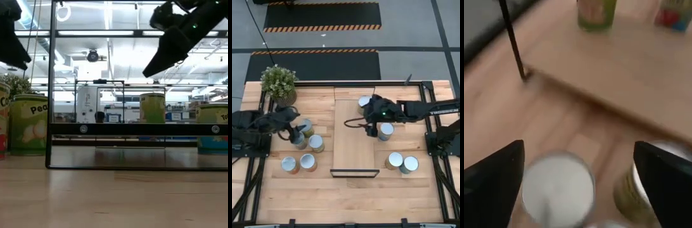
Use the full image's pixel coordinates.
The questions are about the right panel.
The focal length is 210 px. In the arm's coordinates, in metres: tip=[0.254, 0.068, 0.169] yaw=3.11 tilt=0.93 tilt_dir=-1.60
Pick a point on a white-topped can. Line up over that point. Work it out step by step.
White-topped can: pixel (554, 194)
Where the gripper would land: (576, 189)
Gap right in the image ≈ -0.019 m
Gap up in the image ≈ -0.005 m
Image right, in the arm's axes = (cos(yaw), sin(yaw)) = (cos(3.11), sin(3.11)) = (-1.000, 0.032)
Image up, in the arm's axes = (-sin(yaw), cos(yaw)) = (-0.032, -1.000)
Move = gap right * image right + gap up * image up = -0.019 * (-1.000, 0.032) + (-0.005) * (-0.032, -1.000) = (0.019, 0.004) m
New position = tip + move = (0.254, 0.068) + (0.019, 0.004) = (0.273, 0.072) m
Distance to move = sqrt(0.019^2 + 0.004^2) = 0.019 m
Lined up already (within 0.02 m)? 0.019 < 0.02, so yes
